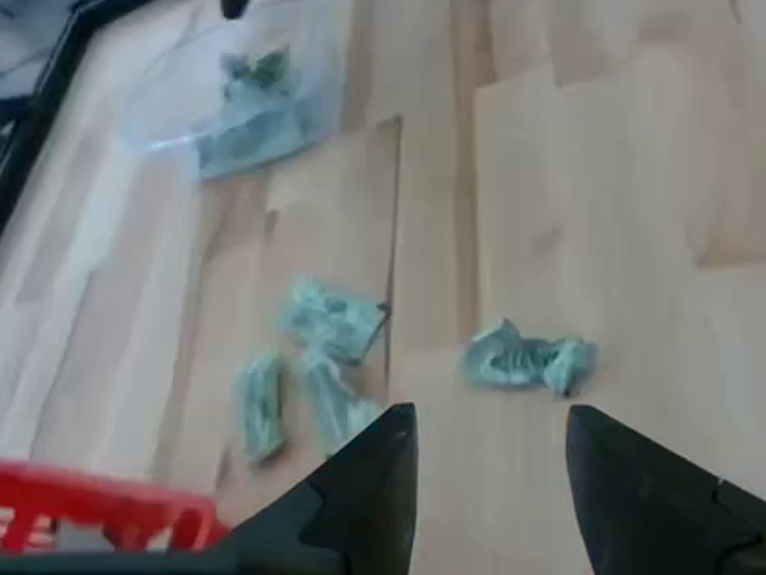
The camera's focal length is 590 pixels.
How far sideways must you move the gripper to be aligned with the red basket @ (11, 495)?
Left: 20.3 cm

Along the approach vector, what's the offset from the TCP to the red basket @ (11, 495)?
12.3 cm

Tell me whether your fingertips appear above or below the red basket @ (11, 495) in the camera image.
Above

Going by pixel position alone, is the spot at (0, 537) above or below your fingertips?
Below

